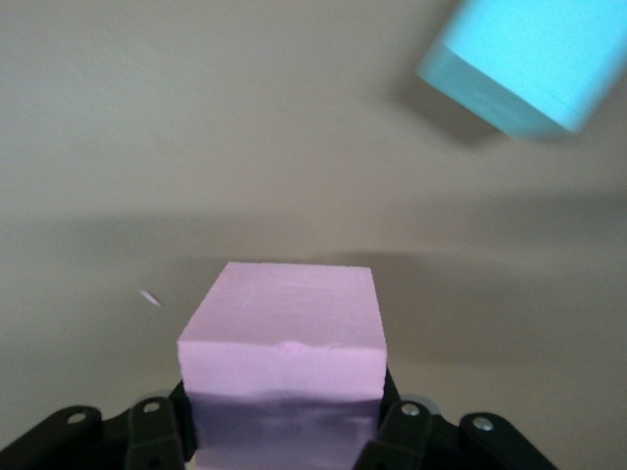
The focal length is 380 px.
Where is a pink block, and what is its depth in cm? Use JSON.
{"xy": [284, 356], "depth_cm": 10.9}
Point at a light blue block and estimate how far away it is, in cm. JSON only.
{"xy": [532, 66], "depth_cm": 15.4}
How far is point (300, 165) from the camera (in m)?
0.23
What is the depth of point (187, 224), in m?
0.24
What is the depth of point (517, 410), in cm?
25.7
